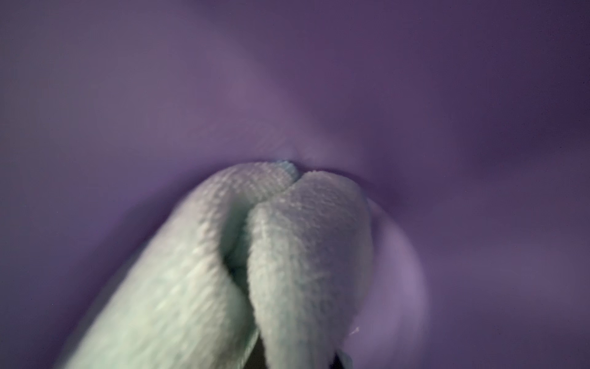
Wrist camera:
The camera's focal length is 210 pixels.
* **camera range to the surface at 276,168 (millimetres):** 89
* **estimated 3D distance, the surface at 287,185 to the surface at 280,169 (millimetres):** 7
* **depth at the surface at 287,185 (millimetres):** 89
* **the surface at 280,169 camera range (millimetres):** 90
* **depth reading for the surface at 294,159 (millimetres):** 95
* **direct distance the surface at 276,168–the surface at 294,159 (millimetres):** 10
